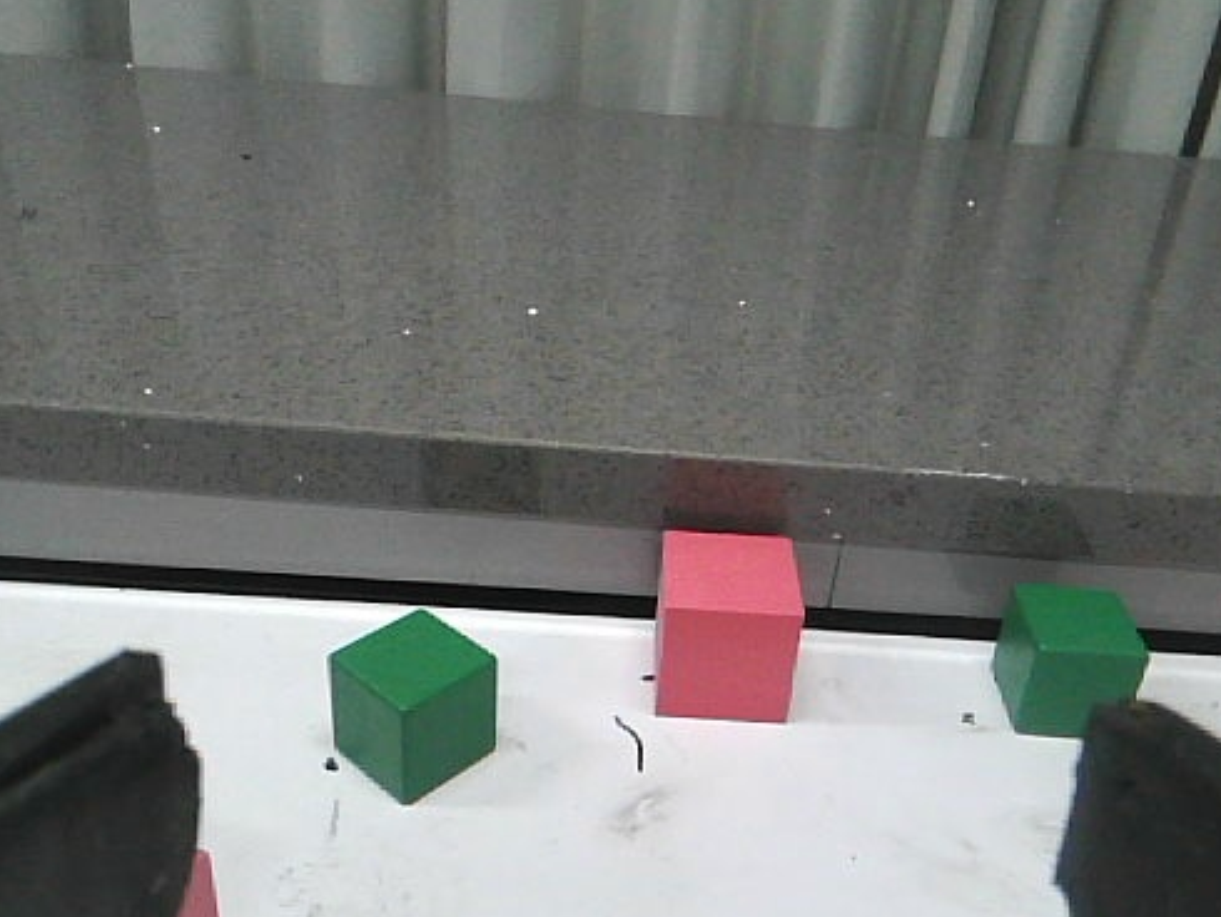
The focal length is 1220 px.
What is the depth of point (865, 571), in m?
0.587
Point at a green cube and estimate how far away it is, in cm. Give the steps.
Position in the image: (412, 686)
Opposite edges: (339, 749), (488, 654)
Span in pixels = √((488 − 339)² + (749 − 654)²) = 177 px
Actual span ≈ 7.2 cm
Distance from the camera = focal length × actual span / span in pixels = 1220 × 7.2 / 177 = 49.6 cm
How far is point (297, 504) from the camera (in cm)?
56.8
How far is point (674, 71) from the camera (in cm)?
107.8
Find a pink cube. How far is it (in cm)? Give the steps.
Position in the image: (733, 586)
Opposite edges: (724, 719), (735, 537)
Span in pixels = √((735 − 724)² + (719 − 537)²) = 182 px
Actual span ≈ 8.0 cm
Distance from the camera = focal length × actual span / span in pixels = 1220 × 8.0 / 182 = 53.6 cm
